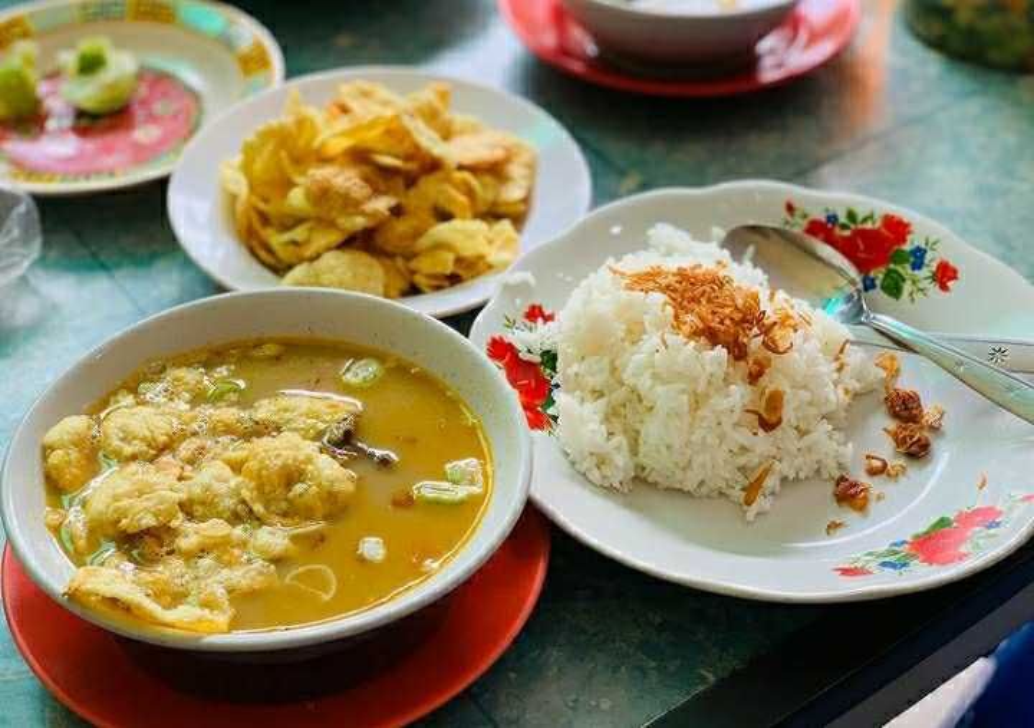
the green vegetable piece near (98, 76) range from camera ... 943 mm
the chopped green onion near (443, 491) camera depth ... 670 mm
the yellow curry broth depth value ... 671 mm
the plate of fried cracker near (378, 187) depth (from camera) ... 820 mm
